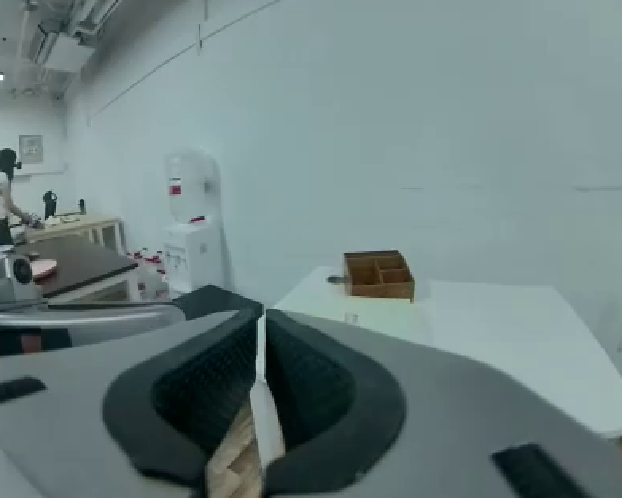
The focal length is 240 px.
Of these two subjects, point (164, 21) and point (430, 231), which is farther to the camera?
point (164, 21)

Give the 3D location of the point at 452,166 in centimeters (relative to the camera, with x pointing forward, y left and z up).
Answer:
(88.7, -57.7, 29.9)

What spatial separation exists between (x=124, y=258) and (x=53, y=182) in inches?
175.78

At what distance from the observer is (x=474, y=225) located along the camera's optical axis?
925 mm

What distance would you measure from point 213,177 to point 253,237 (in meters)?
0.480

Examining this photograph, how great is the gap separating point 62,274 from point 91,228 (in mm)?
1584

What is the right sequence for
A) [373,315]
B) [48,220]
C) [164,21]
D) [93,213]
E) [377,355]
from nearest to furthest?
[377,355]
[373,315]
[164,21]
[48,220]
[93,213]

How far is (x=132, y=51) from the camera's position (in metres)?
1.408

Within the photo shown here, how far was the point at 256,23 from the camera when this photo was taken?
945 mm

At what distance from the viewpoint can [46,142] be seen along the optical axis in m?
2.552

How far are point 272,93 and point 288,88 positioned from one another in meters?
0.100

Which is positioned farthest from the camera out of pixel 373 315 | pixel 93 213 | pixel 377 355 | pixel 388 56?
pixel 93 213

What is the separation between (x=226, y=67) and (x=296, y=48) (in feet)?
1.620

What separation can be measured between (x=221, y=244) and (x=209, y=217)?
0.205 meters

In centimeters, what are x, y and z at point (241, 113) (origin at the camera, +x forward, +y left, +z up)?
(118.9, 38.6, 77.0)

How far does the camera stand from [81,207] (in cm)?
281.3

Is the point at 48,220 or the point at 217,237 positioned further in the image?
the point at 48,220

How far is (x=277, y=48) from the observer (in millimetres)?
968

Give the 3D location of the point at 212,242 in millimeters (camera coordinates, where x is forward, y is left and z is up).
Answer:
(1487, 634, 24)

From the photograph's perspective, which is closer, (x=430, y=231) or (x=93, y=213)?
(x=430, y=231)

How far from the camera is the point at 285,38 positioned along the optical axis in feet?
3.061

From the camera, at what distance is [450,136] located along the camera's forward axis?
84.8 centimetres

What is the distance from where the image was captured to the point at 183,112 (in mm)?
1364
